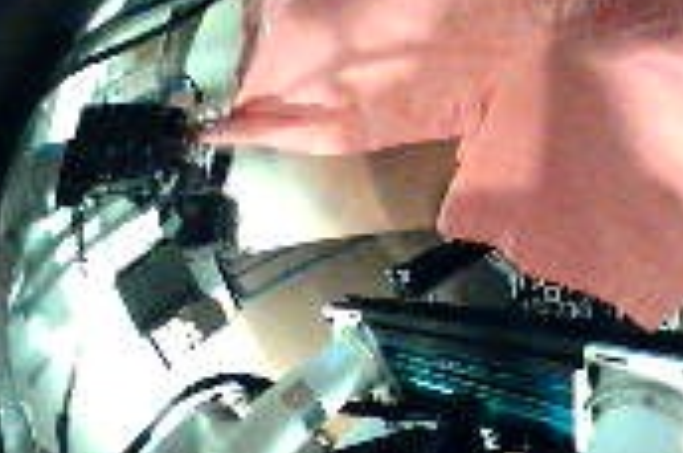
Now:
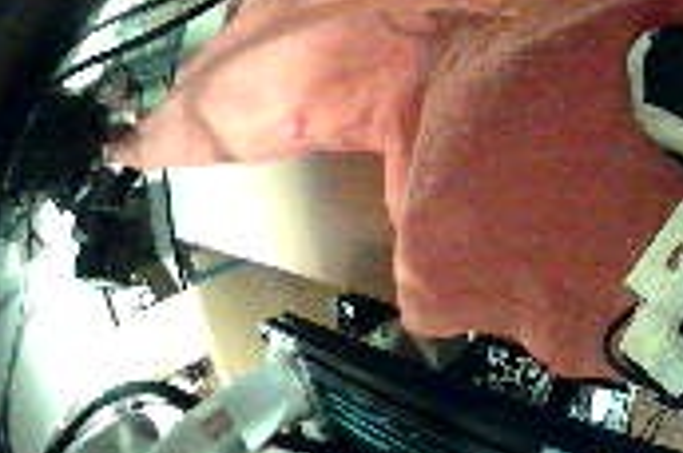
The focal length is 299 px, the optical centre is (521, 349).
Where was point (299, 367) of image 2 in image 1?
[366, 336]
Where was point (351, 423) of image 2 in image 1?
[419, 377]
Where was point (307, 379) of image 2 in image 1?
[375, 346]
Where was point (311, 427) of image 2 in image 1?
[382, 393]
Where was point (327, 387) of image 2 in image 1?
[394, 348]
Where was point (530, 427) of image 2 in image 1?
[574, 331]
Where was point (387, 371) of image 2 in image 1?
[446, 315]
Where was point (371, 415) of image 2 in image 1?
[436, 361]
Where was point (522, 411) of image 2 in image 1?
[566, 322]
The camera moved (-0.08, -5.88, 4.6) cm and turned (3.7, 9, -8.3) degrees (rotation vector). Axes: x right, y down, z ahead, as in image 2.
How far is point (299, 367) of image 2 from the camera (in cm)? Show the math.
Same point in image 1: (366, 336)
Lens distortion: too large to triangulate
Depth by eye ≈ 35.6 cm
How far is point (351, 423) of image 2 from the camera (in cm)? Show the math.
Same point in image 1: (419, 377)
Lens distortion: too large to triangulate
Depth by eye ≈ 36.9 cm
